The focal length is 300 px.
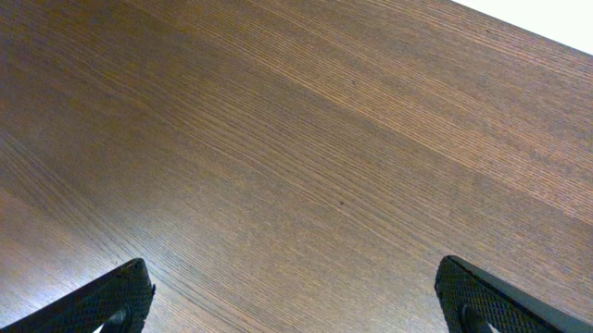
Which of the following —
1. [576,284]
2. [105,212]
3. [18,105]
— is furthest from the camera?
[18,105]

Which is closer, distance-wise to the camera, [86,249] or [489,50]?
[489,50]

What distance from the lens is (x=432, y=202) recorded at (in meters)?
0.303

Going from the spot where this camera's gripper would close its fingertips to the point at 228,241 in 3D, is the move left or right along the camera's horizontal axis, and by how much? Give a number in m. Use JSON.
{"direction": "left", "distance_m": 0.075}

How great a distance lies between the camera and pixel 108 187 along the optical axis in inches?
13.95

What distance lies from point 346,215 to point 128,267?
0.825 feet

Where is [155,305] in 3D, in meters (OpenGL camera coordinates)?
(-0.161, -0.157, -0.338)

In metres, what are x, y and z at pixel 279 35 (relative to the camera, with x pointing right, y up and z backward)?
(-0.020, 0.148, -0.336)

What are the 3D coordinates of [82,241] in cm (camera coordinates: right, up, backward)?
(-25.5, -8.9, -35.5)

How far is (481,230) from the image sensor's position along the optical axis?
29.5 centimetres

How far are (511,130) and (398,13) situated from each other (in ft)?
0.549

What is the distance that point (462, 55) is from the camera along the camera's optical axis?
0.307 metres

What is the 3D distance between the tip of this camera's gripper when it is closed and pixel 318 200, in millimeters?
225

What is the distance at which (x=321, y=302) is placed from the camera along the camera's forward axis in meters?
0.313

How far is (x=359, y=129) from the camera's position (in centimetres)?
31.8

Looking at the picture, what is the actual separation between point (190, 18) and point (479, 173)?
36.3 cm

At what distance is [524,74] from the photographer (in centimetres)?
29.8

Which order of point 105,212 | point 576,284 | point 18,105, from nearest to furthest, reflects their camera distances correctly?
1. point 576,284
2. point 105,212
3. point 18,105

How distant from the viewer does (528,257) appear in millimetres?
288

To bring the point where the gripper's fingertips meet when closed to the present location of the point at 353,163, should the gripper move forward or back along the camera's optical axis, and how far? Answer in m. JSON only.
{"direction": "forward", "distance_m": 0.221}

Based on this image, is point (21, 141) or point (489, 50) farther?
point (21, 141)

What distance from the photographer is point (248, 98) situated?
0.337m

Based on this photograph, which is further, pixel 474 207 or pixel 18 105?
pixel 18 105

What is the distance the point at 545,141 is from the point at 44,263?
57.0cm

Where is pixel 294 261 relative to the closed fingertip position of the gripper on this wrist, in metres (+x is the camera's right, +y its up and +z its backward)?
(-0.002, -0.066, -0.224)

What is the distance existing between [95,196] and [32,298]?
5.74 inches

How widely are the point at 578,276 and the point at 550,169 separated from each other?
10.2 centimetres
